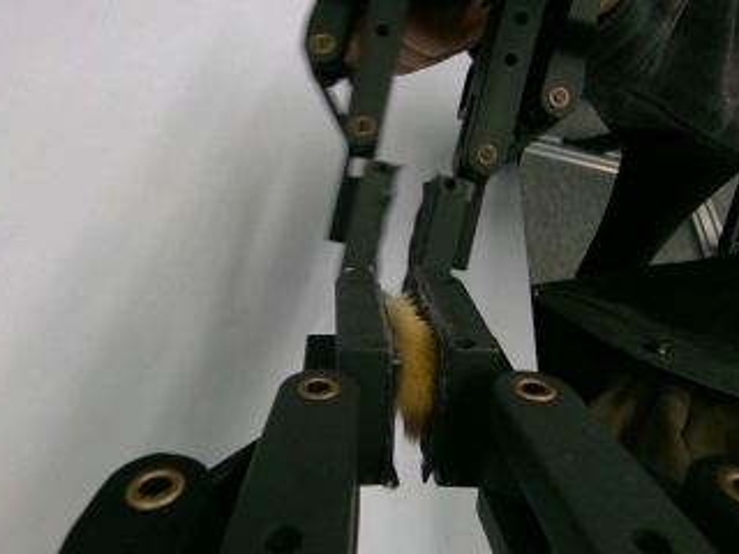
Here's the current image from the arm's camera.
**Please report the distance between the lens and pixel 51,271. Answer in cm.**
That's 23.1 cm.

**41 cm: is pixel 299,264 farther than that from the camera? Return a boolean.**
False

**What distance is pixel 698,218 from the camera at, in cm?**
About 125.6 cm.

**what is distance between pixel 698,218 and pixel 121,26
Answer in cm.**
My estimate is 134.3 cm.

